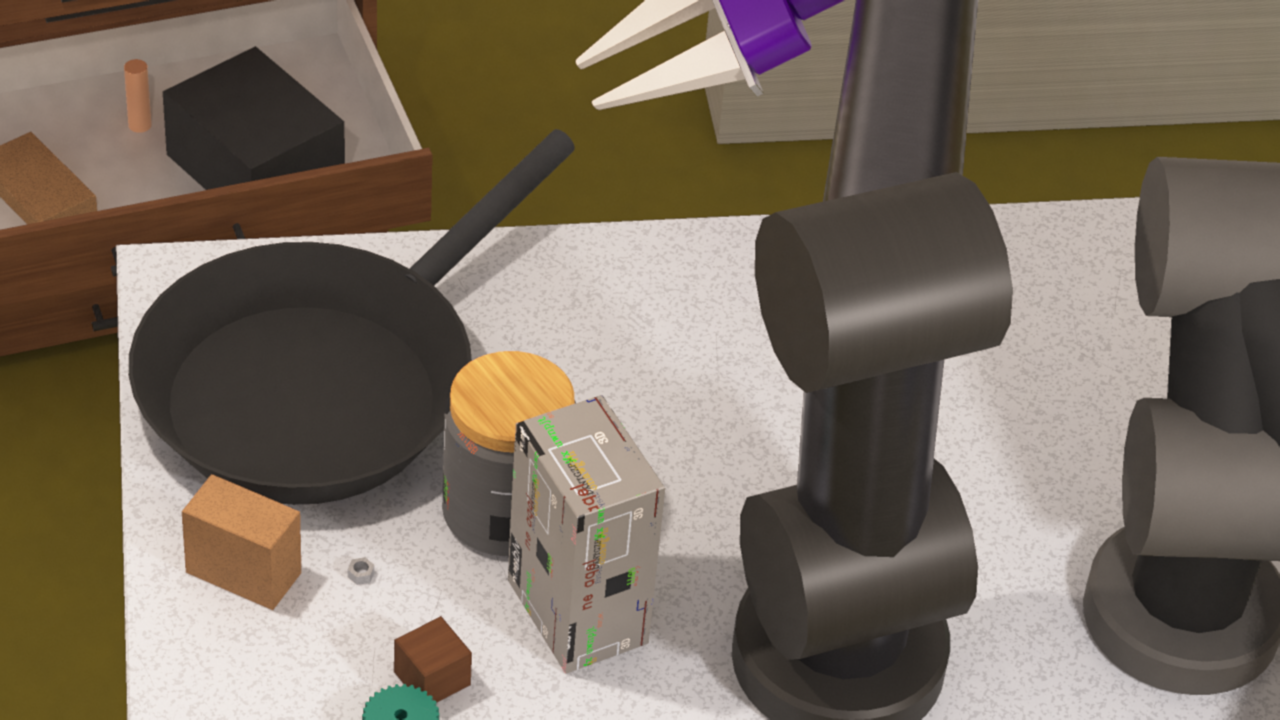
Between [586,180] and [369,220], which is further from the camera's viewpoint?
[586,180]

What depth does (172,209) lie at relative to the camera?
3.004 meters

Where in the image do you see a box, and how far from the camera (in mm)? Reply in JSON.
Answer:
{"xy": [242, 542], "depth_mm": 1948}

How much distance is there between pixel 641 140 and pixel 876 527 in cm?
183.4

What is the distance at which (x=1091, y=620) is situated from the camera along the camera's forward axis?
200.7 centimetres

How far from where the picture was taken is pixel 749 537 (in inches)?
75.42

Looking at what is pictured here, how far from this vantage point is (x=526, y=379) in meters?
1.983

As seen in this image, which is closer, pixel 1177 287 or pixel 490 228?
pixel 1177 287

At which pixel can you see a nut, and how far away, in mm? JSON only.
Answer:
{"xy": [361, 576], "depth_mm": 2000}

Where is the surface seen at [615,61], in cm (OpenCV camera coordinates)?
(-3.1, -37.4, 372.7)

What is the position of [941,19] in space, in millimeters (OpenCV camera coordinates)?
(199, -225, 1964)

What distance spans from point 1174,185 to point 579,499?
16.74 inches

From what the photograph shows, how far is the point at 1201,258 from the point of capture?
1.872 meters

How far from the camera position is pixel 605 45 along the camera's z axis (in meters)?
2.221

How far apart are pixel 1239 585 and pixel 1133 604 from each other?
0.252ft

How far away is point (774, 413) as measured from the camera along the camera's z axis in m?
2.141

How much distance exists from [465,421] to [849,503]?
27.9 centimetres

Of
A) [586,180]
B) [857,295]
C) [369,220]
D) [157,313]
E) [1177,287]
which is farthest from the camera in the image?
[586,180]

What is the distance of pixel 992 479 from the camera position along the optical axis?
2.110 meters
